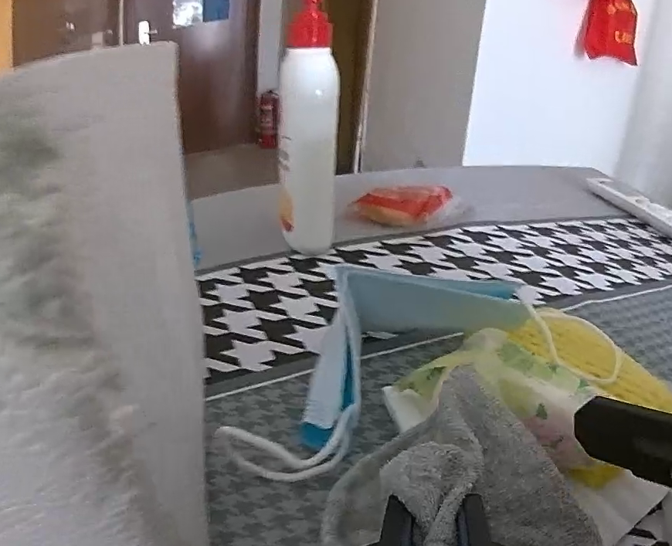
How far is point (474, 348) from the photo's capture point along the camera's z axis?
0.187 m

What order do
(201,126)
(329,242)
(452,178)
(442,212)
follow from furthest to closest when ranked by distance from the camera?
1. (201,126)
2. (452,178)
3. (442,212)
4. (329,242)

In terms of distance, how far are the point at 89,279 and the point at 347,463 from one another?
13.8 centimetres

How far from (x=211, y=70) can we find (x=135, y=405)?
3.794m

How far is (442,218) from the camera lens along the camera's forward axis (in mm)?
398

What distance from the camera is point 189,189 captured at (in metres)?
2.839

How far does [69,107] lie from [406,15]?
1.841 m

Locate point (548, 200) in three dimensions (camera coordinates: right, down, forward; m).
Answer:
(0.223, -0.087, 0.476)

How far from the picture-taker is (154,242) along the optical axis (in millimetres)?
151

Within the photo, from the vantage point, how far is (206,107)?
3517 millimetres

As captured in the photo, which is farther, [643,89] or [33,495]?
[643,89]

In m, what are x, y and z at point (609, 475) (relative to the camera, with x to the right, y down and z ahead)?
(0.112, 0.080, 0.158)

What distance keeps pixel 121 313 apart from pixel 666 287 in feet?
1.258

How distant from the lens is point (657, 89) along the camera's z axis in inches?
58.29

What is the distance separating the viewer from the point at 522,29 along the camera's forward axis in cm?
124.5

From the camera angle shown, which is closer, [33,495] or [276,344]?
[33,495]

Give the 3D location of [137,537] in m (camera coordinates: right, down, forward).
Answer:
(-0.055, 0.064, 0.102)

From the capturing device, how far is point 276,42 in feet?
11.314

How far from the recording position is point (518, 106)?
4.529ft

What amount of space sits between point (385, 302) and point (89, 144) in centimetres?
17.7

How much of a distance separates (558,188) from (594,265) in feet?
0.670

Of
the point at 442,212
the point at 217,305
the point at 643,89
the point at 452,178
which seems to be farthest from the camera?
the point at 643,89

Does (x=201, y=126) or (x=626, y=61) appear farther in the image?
(x=201, y=126)
